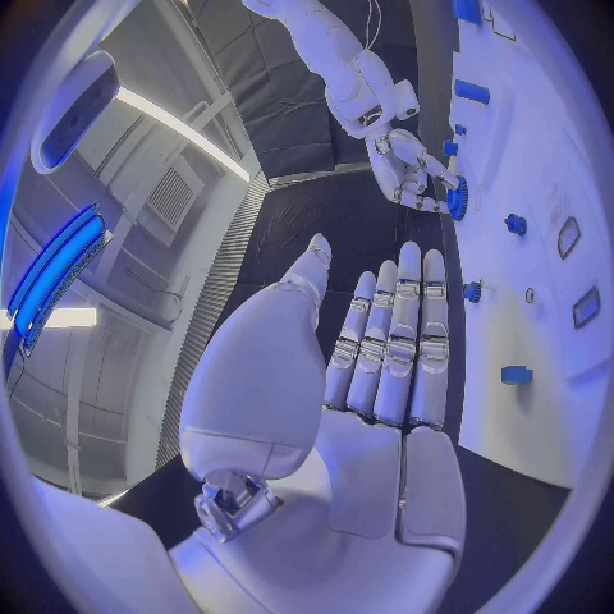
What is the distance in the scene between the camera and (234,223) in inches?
64.85

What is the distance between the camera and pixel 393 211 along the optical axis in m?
0.82

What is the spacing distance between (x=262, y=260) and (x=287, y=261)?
229 millimetres

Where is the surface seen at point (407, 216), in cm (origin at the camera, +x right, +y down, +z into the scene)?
(51.4, -37.8, 77.4)

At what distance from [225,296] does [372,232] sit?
1.19 meters

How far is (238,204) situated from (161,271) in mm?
1444

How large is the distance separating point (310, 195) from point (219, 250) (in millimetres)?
1087

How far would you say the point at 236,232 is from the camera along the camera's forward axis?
1.58 m

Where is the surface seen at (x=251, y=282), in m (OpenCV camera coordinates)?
(-0.403, -0.143, 1.173)

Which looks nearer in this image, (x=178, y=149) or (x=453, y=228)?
(x=453, y=228)

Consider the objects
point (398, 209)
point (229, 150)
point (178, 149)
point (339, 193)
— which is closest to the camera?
point (398, 209)

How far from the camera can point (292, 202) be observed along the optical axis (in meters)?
1.21

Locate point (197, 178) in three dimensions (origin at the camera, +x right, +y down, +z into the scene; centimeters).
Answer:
(-159.0, -147.9, 193.1)

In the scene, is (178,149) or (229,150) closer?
(178,149)

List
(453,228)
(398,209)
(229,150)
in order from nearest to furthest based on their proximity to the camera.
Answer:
(453,228)
(398,209)
(229,150)

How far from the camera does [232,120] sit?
187.1 centimetres

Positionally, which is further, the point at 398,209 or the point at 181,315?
the point at 181,315

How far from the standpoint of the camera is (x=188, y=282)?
71.66 inches

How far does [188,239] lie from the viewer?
204.7 centimetres

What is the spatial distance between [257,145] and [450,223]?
1.35 metres

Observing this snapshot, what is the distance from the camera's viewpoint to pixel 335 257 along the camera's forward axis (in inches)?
35.32

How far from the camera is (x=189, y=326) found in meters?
1.55

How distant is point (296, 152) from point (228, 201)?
1.25 metres
